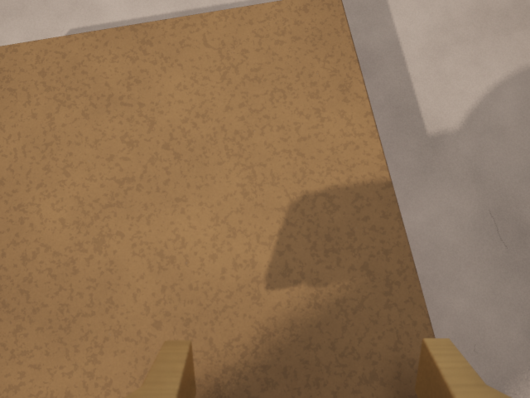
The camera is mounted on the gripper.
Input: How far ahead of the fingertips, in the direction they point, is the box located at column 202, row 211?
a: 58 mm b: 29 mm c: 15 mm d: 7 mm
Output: a: 58 mm
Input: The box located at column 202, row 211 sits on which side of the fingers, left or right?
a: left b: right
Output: a: left
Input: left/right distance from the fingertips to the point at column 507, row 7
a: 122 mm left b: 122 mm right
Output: b: 122 mm right
